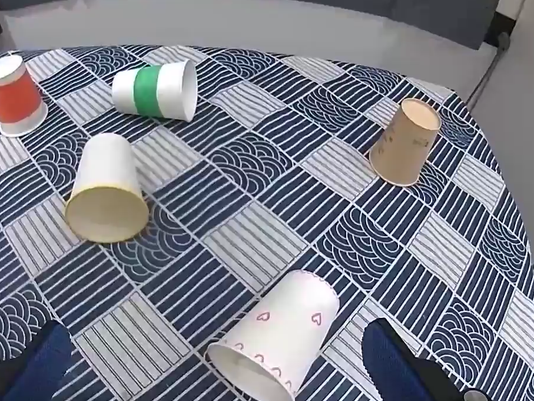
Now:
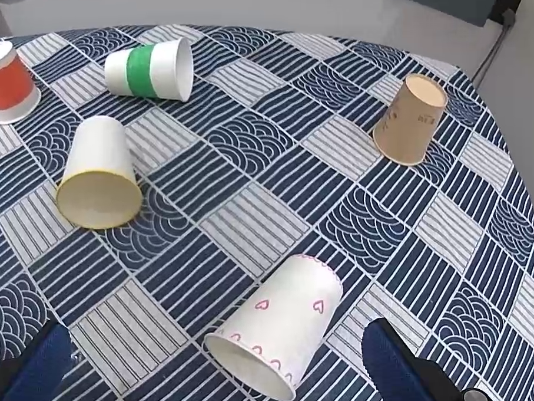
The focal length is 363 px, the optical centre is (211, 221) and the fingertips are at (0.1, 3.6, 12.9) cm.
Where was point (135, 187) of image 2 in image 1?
[142, 203]
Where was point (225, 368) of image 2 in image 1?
[226, 378]
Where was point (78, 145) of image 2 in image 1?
[86, 161]
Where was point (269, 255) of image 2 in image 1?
[269, 271]
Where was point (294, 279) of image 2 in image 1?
[293, 292]
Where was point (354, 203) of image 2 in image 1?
[351, 223]
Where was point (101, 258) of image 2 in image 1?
[107, 271]
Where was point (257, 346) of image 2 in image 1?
[259, 354]
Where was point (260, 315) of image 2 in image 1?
[261, 326]
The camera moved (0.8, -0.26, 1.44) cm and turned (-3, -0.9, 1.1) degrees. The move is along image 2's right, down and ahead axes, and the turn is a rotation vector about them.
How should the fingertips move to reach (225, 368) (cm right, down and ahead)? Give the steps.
Match in image 1: (226, 378)
Lens distortion: too large to triangulate
Depth by eye: about 26.9 cm
Right of the camera: about 1.1 cm
Down from the camera: about 11.6 cm
From the fingertips = (right, down, depth) - fingertips = (1.1, 11.6, 26.9) - (0.1, 3.6, 12.9) = (1.0, 8.0, 14.0) cm
Between the fingers? no
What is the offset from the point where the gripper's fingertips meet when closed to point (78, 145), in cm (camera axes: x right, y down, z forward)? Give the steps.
Match in image 1: (86, 161)
Lens distortion: too large to triangulate
Depth by eye: about 30.6 cm
Right of the camera: about -12.0 cm
Down from the camera: about -6.8 cm
From the fingertips = (right, down, depth) - fingertips = (-12.0, -6.8, 30.6) - (0.1, 3.6, 12.9) = (-12.1, -10.4, 17.7) cm
Between the fingers? no
